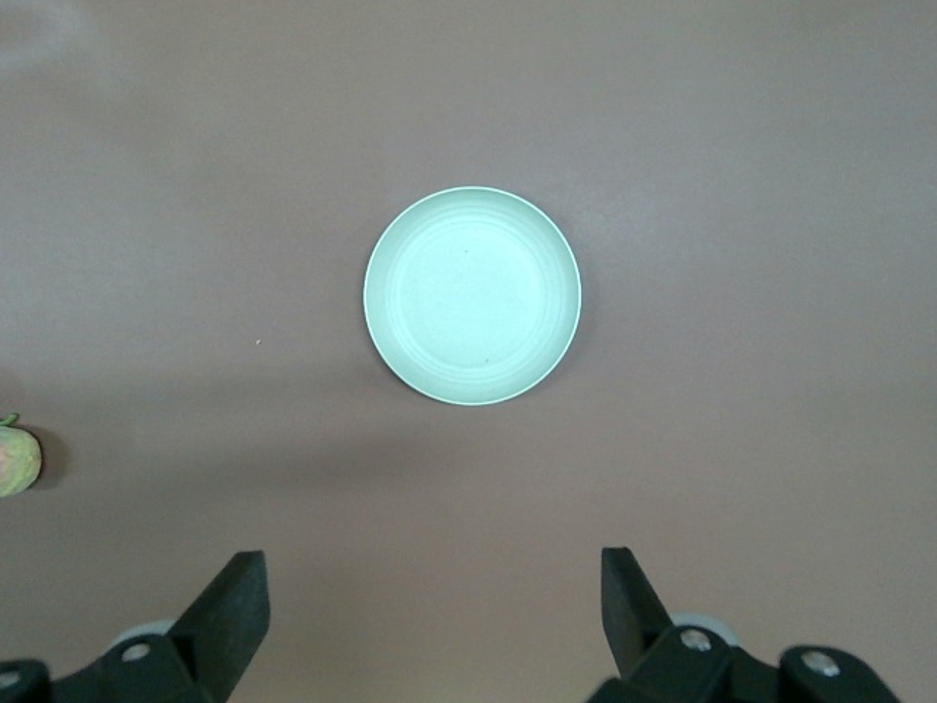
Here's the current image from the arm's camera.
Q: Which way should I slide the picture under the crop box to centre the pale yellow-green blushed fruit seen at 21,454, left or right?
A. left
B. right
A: B. right
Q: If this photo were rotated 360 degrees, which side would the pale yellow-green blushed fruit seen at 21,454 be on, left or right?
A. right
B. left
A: B. left
